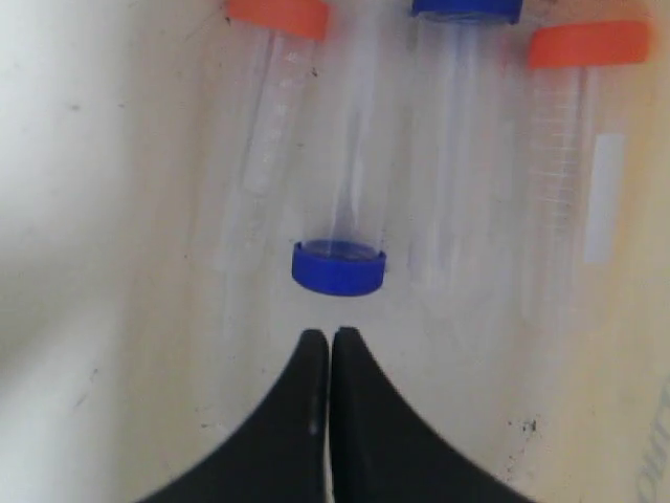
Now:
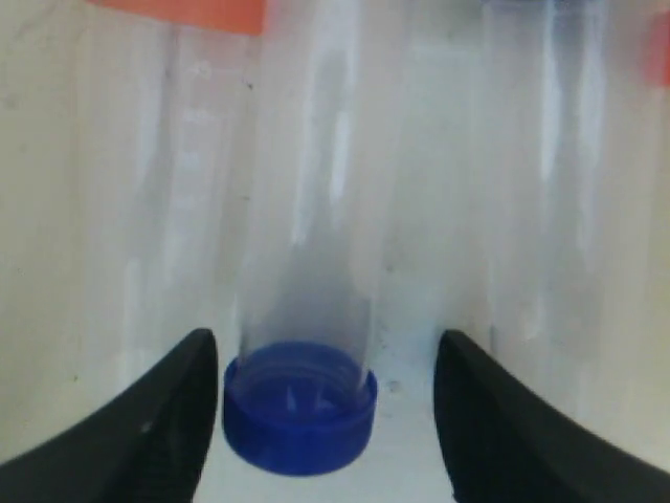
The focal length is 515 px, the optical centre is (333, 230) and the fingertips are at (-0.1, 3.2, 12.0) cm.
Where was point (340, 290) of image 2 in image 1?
[362, 216]
